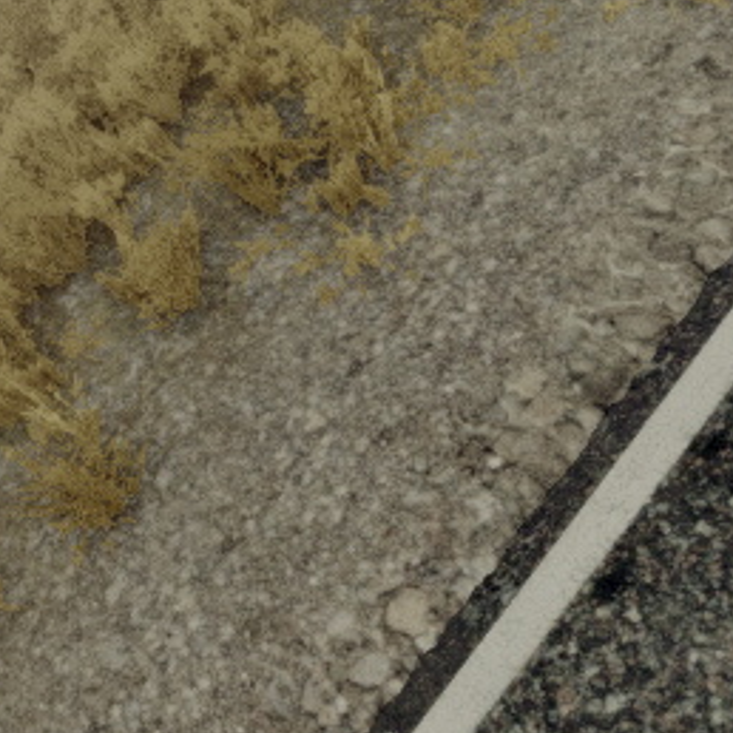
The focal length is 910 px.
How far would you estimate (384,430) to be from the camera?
4.01m

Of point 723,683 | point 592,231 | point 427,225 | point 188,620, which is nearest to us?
point 723,683

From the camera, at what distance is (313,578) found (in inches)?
147

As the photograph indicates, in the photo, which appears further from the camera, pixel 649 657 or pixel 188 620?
pixel 188 620

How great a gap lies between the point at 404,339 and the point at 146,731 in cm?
206

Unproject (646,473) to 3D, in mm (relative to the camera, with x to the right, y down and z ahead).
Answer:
(919, 389, 3365)

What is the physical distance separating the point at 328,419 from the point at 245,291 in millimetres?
1002

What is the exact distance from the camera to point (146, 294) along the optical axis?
16.1ft

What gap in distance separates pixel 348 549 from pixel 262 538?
0.41 m

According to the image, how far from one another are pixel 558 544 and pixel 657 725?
26.9 inches

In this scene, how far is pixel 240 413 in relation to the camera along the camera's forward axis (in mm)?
4343

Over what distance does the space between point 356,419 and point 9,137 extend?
326cm

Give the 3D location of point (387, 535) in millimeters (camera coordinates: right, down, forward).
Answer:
(59, 699, 3725)

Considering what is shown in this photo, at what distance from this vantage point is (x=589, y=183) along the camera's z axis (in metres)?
4.37

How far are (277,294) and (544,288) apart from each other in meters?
1.31

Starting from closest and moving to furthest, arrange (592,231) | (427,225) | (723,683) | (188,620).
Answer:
(723,683) < (188,620) < (592,231) < (427,225)

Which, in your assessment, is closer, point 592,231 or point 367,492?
point 367,492

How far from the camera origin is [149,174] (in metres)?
5.71

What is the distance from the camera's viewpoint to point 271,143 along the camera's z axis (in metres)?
4.56

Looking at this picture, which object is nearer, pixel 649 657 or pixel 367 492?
pixel 649 657

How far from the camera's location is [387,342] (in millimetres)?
4268

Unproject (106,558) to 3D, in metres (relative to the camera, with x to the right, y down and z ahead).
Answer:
(-1.26, 0.93, 4.14)

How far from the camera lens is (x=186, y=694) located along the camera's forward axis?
362 centimetres
